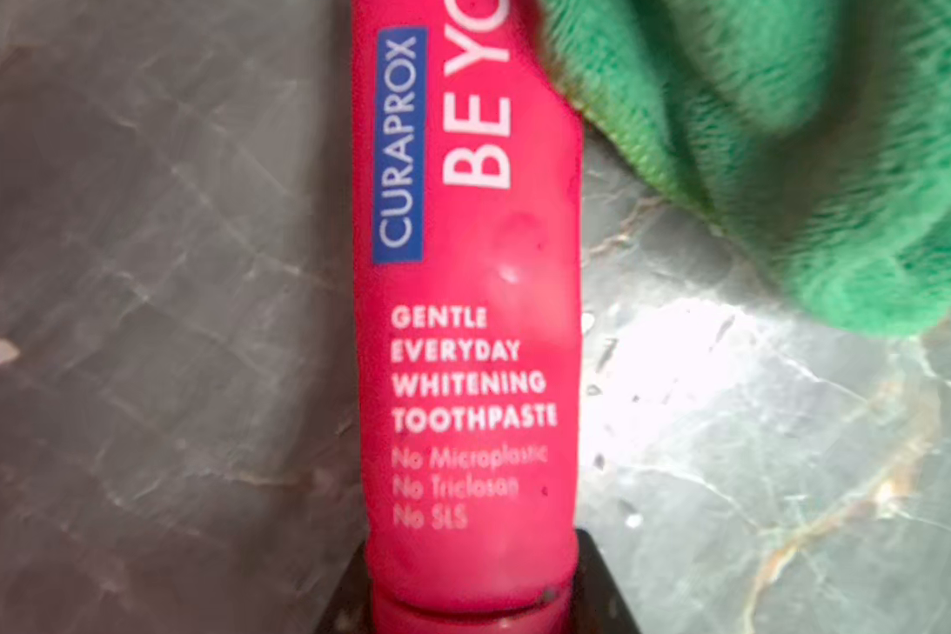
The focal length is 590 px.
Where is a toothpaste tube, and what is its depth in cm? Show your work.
Location: (469, 136)
Edges: (355, 253), (579, 248)
Size in the image = sqrt((579 - 355)^2 + (253 - 248)^2) = 224 px
Real size ≈ 3.1 cm
Depth = focal length * real size / size in the image = 590 * 3.1 / 224 = 8.2 cm
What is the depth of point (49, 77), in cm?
9.5
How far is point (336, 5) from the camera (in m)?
0.101
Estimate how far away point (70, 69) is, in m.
0.096
